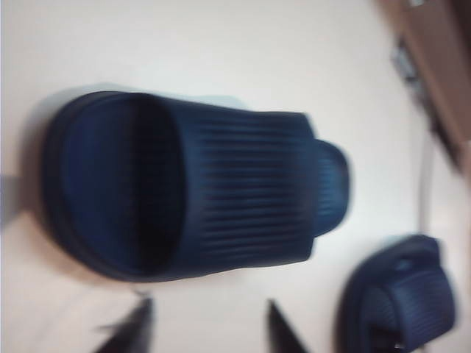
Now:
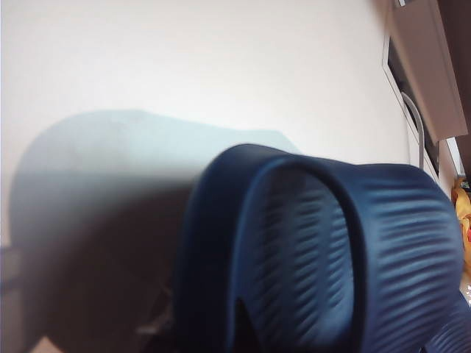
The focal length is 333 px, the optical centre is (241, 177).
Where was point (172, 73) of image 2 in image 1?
[169, 41]
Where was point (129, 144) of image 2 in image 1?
[134, 83]
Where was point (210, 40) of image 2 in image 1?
[201, 22]
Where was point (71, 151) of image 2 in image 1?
[95, 79]
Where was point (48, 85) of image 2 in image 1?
[84, 37]
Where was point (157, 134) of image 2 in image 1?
[155, 81]
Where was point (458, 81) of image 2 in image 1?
out of view
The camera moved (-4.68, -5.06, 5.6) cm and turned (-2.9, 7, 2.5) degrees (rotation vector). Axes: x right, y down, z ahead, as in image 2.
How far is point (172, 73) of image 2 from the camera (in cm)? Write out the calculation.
Match in image 1: (169, 41)
Lens distortion: small
With the camera's turn undone = (169, 41) rotated by (2.9, -7, -2.5) degrees = (116, 20)
Parallax in x = 116 - 172 = -56 px
Pixels from centre = 116 - 241 = -125 px
Depth = (focal length * move right - pixels from centre * move ahead) / parallax = (333 * (-4.68) - (-125) * 5.6) / (-56) = (-1558.44 - (-700)) / (-56) = -858.44 / (-56) = 15.3 cm
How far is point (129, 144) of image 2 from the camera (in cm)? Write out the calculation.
Match in image 1: (134, 83)
Lens distortion: small
With the camera's turn undone = (134, 83) rotated by (2.9, -7, -2.5) degrees = (80, 65)
Parallax in y = 65 - 144 = -79 px
Pixels from centre = 65 - 177 = -112 px
Depth = (focal length * move down - pixels from centre * move ahead) / parallax = (333 * (-5.06) - (-112) * 5.6) / (-79) = (-1684.98 - (-627.2)) / (-79) = -1057.78 / (-79) = 13.4 cm
